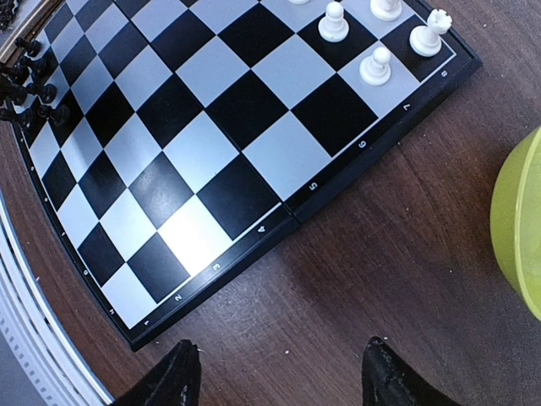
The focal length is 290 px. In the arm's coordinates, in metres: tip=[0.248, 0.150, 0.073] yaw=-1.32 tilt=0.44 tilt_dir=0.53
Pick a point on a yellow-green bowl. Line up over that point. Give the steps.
Yellow-green bowl: pixel (516, 211)
Going straight down, the gripper lands at: (294, 298)
Error right in the picture ≈ 0.099 m
Error up in the picture ≈ 0.049 m
Picture right, in the arm's axes = (cos(yaw), sin(yaw)) = (cos(-1.32), sin(-1.32)) = (0.248, -0.969)
Picture up, in the arm's axes = (-sin(yaw), cos(yaw)) = (0.969, 0.248)
Move = error right × picture right + error up × picture up = 0.099 × (0.248, -0.969) + 0.049 × (0.969, 0.248) = (0.072, -0.084) m
Target = tip + move = (0.248, 0.150) + (0.072, -0.084) = (0.320, 0.066) m
Distance to move = √(0.072² + (-0.084)²) = 0.111 m
Lined up before moving (within 0.02 m)? 0.111 ≥ 0.02, so no
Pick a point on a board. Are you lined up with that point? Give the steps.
Board: pixel (222, 122)
Going straight down, the gripper lands at: (294, 298)
Error right in the picture ≈ -0.033 m
Error up in the picture ≈ 0.096 m
Picture right, in the arm's axes = (cos(yaw), sin(yaw)) = (cos(-1.32), sin(-1.32)) = (0.248, -0.969)
Picture up, in the arm's axes = (-sin(yaw), cos(yaw)) = (0.969, 0.248)
Move = error right × picture right + error up × picture up = -0.033 × (0.248, -0.969) + 0.096 × (0.969, 0.248) = (0.085, 0.056) m
Target = tip + move = (0.248, 0.150) + (0.085, 0.056) = (0.333, 0.206) m
Distance to move = √(0.085² + 0.056²) = 0.102 m
Lined up (within 0.02 m)? 0.102 ≥ 0.02, so no
